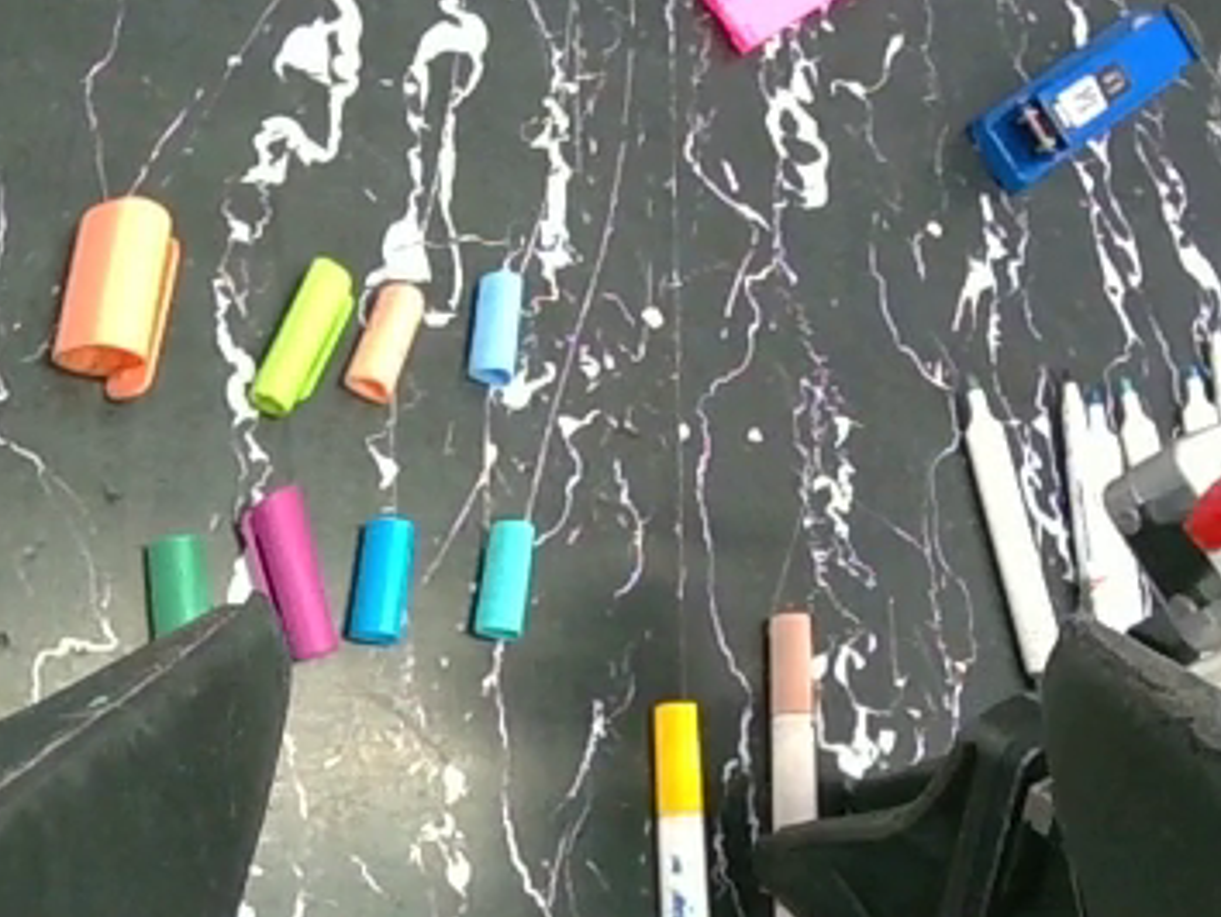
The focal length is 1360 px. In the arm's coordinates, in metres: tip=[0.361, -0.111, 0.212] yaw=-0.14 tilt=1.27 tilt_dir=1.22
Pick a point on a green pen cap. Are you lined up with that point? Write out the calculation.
Green pen cap: pixel (319, 318)
Where the gripper would land if lowered straight down: (181, 792)
Gap right in the picture ≈ 0.017 m
Gap up in the picture ≈ 0.117 m
Picture right, in the arm's axes = (cos(yaw), sin(yaw)) = (cos(-0.14), sin(-0.14)) = (0.990, -0.140)
Picture up, in the arm's axes = (-sin(yaw), cos(yaw)) = (0.140, 0.990)
Move = gap right × picture right + gap up × picture up = 0.017 × (0.990, -0.140) + 0.117 × (0.140, 0.990) = (0.033, 0.113) m
Target = tip + move = (0.361, -0.111) + (0.033, 0.113) = (0.394, 0.002) m
Length of the move = √(0.033² + 0.113²) = 0.118 m
Lined up (within 0.02 m)? 0.118 ≥ 0.02, so no
